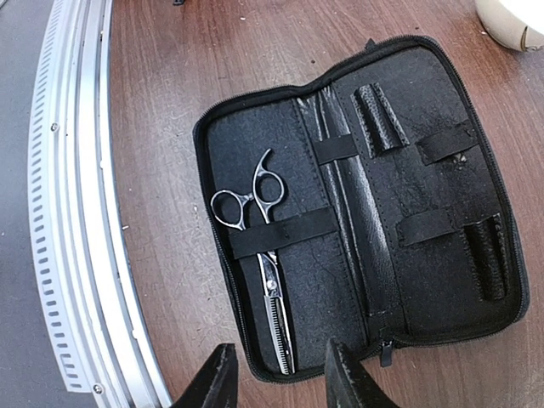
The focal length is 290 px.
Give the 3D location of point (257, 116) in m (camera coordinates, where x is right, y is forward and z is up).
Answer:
(-0.015, 0.223, 0.069)

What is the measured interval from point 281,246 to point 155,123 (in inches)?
6.17

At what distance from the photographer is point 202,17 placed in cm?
25.7

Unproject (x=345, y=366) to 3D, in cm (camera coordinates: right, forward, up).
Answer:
(2.0, 7.3, -4.8)

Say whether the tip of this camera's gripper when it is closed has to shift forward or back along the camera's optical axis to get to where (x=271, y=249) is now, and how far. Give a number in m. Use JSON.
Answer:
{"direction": "forward", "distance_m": 0.105}

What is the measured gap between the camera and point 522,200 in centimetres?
19.6

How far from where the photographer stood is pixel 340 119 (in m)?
0.212

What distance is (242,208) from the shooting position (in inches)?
8.07

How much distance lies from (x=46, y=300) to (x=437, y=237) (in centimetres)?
35.6

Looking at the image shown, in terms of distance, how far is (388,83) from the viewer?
0.189 meters

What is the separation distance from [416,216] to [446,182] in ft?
0.103

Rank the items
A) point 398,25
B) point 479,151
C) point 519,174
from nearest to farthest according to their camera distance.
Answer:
point 479,151, point 519,174, point 398,25

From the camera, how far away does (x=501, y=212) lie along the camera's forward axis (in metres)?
0.145

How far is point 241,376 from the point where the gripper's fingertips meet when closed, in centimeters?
13.6

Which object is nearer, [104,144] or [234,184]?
[234,184]

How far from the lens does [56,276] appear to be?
0.730ft

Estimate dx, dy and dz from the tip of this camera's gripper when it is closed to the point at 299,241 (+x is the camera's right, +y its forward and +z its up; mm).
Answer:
(15, 111, 27)

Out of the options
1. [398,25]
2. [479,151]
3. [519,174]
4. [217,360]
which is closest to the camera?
[217,360]

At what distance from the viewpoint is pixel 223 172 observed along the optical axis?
0.713 ft

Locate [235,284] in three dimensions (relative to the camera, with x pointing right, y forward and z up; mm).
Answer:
(-28, 195, -57)

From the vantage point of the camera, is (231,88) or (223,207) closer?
(223,207)

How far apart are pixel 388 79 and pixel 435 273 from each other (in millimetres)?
142

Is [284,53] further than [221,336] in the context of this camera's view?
Yes

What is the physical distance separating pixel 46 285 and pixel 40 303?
0.98 inches

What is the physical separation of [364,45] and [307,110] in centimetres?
9.4

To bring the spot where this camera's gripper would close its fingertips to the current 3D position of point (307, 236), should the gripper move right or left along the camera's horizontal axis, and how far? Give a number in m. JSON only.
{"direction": "right", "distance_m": 0.020}

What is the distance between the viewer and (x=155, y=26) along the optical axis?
0.262 metres
